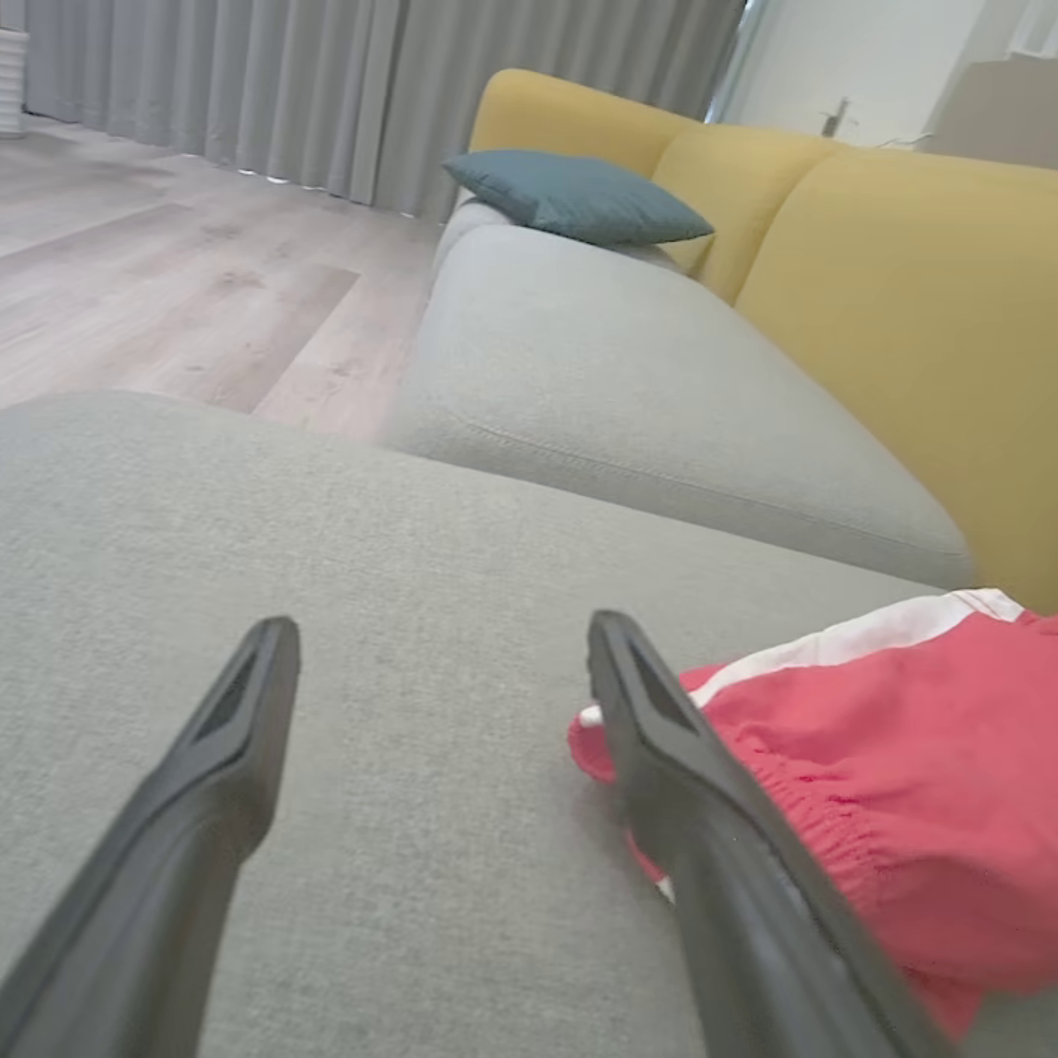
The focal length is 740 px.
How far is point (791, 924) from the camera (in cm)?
6.1
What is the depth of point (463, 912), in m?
0.21
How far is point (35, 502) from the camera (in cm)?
32.7
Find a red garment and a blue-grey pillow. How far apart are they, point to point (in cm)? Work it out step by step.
Red garment: pixel (1010, 794), depth ≈ 20.6 cm
Blue-grey pillow: pixel (576, 197), depth ≈ 157.2 cm
Offset in the image plane ≈ 88.4 cm
Depth offset = 157.2 - 20.6 = 136.6 cm
Total distance = sqrt(offset in the image plane^2 + depth offset^2) = sqrt(88.4^2 + 136.6^2) = 162.7 cm
